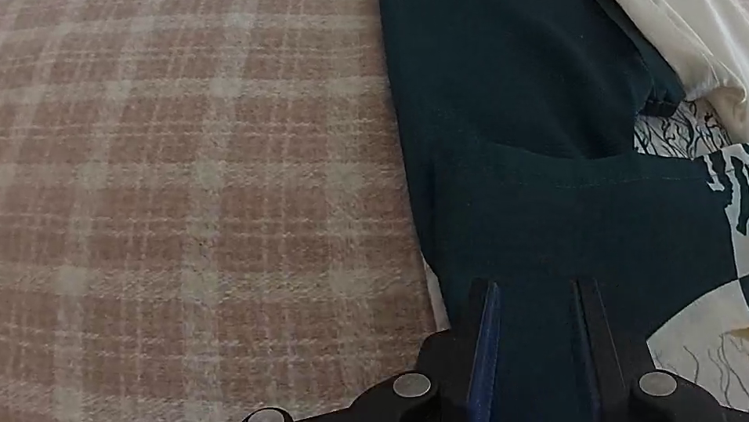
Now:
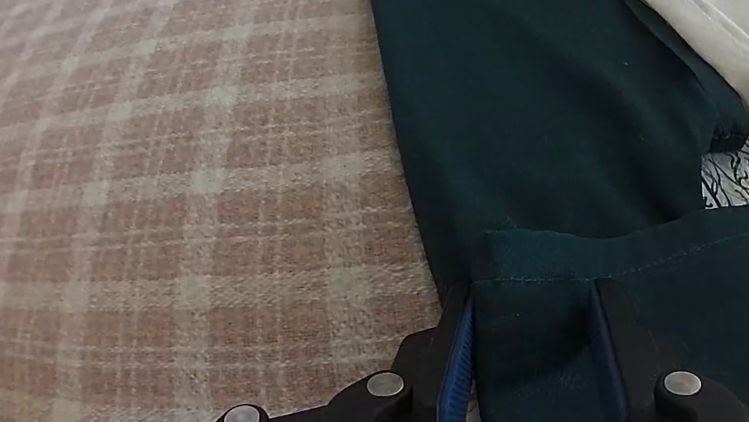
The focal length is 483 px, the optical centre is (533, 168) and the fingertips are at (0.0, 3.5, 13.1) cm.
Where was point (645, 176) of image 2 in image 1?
[590, 122]
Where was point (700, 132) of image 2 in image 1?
[638, 95]
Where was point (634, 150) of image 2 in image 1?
[582, 102]
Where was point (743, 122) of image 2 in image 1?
[674, 93]
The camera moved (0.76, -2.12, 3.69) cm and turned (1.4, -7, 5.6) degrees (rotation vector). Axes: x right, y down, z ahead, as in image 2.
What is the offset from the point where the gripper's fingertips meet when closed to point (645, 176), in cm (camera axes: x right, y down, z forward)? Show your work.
Same point in image 1: (590, 122)
Lens distortion: small
Without the rotation = (590, 122) rotated by (-1.4, 7, -5.6) degrees = (646, 125)
Parallax in y = 125 − 176 = -51 px
Pixels from centre = 125 − 168 = -43 px
Depth = (focal length × move down − pixels from centre × move ahead) / parallax = (483 × (-2.12) − (-43) × 3.69) / (-51) = (-1023.96 − (-158.67)) / (-51) = -865.29 / (-51) = 17.0 cm
Right of the camera = (x − centre x) × depth / focal length = (645 − 533) × 17.0 / 483 = 3.9 cm
Down from the camera = (y − centre y) × depth / focal length = (176 − 168) × 17.0 / 483 = 0.3 cm
Offset = (right, down, depth) − fingertips = (3.9, 0.3, 17.0) − (0.0, 3.5, 13.1) = (3.9, -3.2, 3.9) cm
Between the fingers? no
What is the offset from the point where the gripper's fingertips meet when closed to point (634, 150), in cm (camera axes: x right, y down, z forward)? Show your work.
Same point in image 1: (582, 102)
Lens distortion: small
Without the rotation = (582, 102) rotated by (-1.4, 7, -5.6) degrees = (636, 105)
Parallax in y = 105 − 150 = -45 px
Pixels from centre = 105 − 168 = -63 px
Depth = (focal length × move down − pixels from centre × move ahead) / parallax = (483 × (-2.12) − (-63) × 3.69) / (-45) = (-1023.96 − (-232.47)) / (-45) = -791.49 / (-45) = 17.6 cm
Right of the camera = (x − centre x) × depth / focal length = (634 − 533) × 17.6 / 483 = 3.7 cm
Down from the camera = (y − centre y) × depth / focal length = (150 − 168) × 17.6 / 483 = -0.7 cm
Offset = (right, down, depth) − fingertips = (3.7, -0.7, 17.6) − (0.0, 3.5, 13.1) = (3.7, -4.2, 4.5) cm
Between the fingers? no
